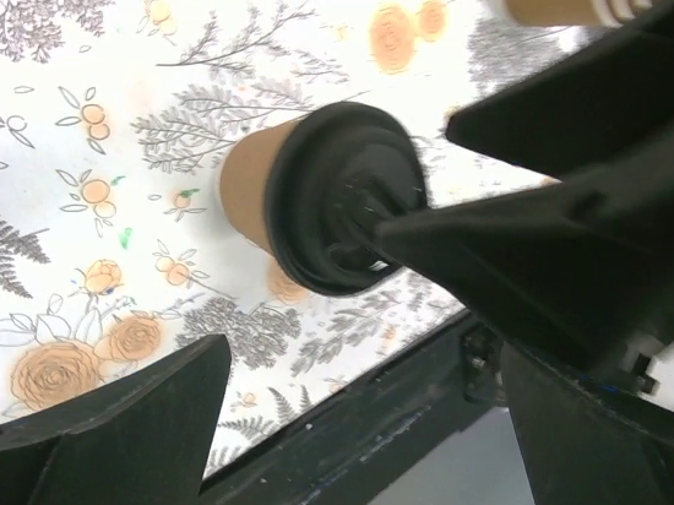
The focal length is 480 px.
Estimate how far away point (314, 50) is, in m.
0.292
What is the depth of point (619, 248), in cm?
10.8
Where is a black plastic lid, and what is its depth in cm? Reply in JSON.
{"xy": [346, 175], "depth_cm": 20.4}
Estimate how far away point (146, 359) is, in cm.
27.6
